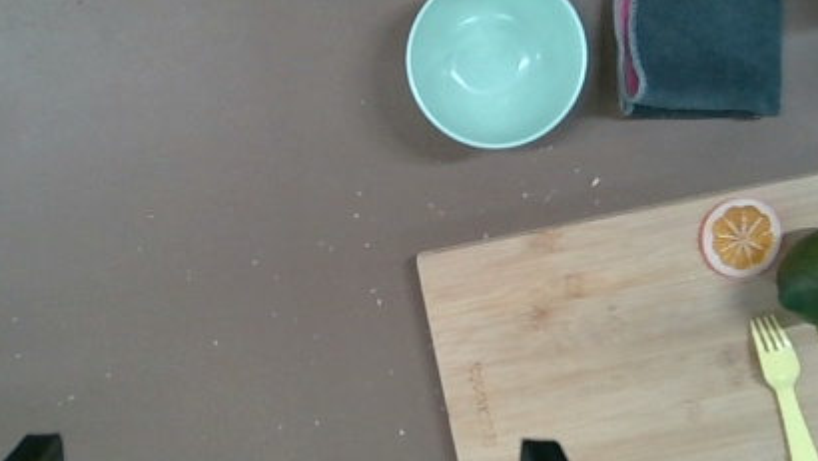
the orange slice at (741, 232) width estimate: 57 mm
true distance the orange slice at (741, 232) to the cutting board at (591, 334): 129 mm
